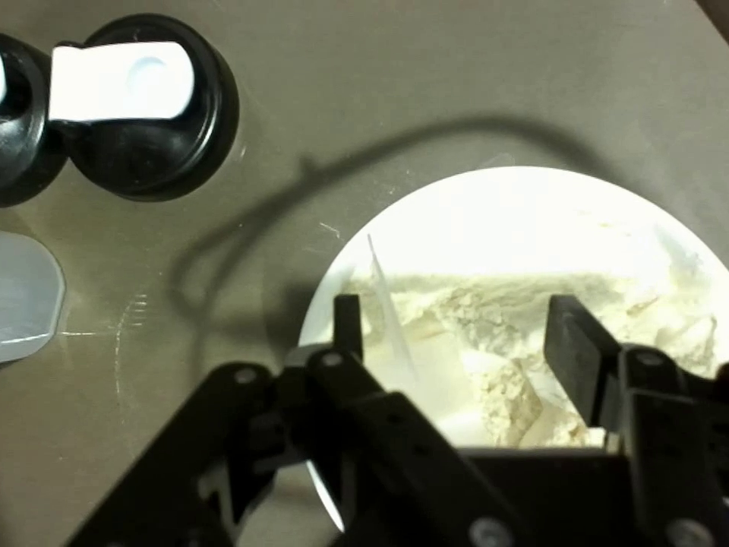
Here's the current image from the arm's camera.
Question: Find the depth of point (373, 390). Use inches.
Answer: approx. 4.4 inches

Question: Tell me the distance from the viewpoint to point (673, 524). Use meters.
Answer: approx. 0.071 meters

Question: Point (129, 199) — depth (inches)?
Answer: approx. 11.8 inches

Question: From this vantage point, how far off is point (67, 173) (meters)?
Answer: approx. 0.313 meters

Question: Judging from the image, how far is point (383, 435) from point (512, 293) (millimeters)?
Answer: approx. 127 millimeters

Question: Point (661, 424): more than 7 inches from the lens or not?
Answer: no

